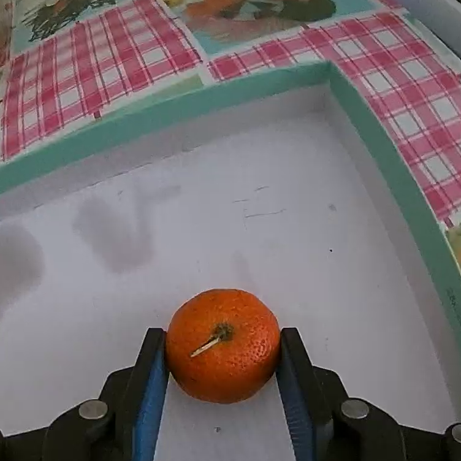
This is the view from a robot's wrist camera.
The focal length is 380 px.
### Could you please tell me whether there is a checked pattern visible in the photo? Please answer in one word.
Yes

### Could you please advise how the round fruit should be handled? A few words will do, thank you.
Grip gently to avoid bruising

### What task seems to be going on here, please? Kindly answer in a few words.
Grasping an orange citrus fruit

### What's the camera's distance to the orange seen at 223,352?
Relative to the camera, the orange seen at 223,352 sits at a depth of 0.100 metres.

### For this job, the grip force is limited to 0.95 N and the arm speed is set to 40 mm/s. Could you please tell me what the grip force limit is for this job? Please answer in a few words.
0.95 N

